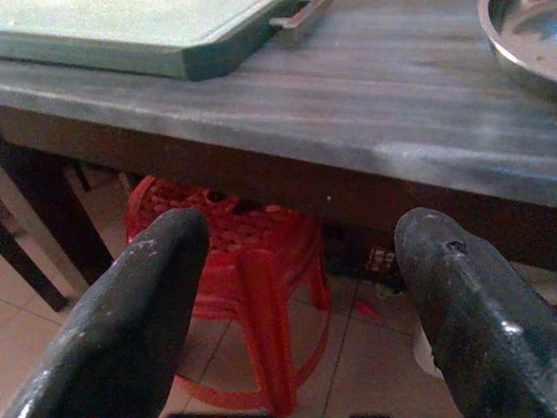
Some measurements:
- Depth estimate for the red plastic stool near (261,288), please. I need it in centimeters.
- ~47 cm.
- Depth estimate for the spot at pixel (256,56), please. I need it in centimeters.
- ~27 cm.
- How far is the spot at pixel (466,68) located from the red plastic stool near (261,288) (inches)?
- ~14 in.
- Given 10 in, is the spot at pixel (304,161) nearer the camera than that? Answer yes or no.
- Yes.
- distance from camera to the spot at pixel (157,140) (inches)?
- ~9 in.
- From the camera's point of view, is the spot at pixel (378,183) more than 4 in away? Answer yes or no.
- Yes.
